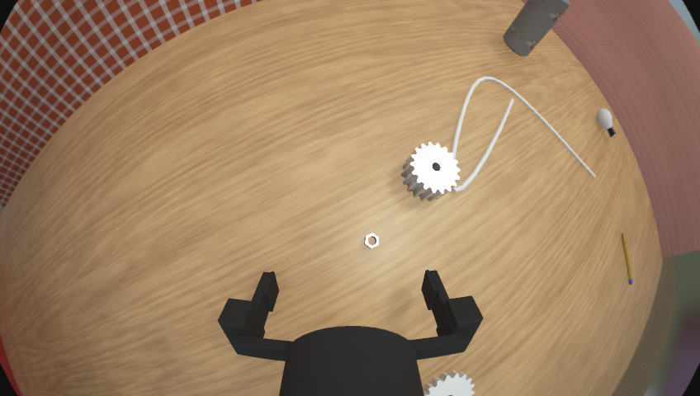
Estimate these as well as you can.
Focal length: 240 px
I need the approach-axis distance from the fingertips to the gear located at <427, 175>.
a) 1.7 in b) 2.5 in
a
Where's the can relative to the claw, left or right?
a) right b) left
a
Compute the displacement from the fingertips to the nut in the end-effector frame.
Right: 0.7 in, then up: 0.6 in, then forward: 1.1 in.
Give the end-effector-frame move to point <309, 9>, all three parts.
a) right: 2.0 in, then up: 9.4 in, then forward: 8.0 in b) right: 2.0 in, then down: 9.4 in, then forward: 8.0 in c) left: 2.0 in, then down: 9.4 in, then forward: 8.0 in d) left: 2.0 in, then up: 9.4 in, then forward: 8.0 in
d
